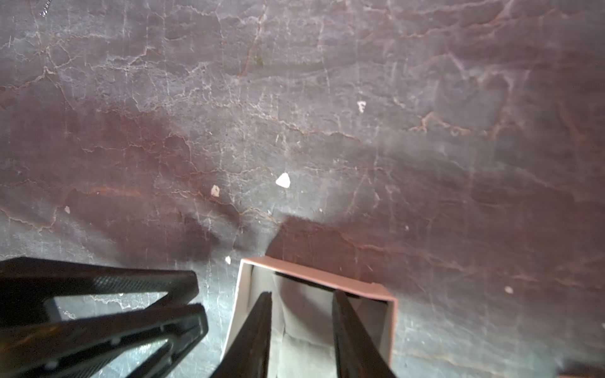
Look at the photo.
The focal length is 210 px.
In the pointing direction, the distance still to close between the jaws and the box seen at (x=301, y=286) is 0.01 meters.
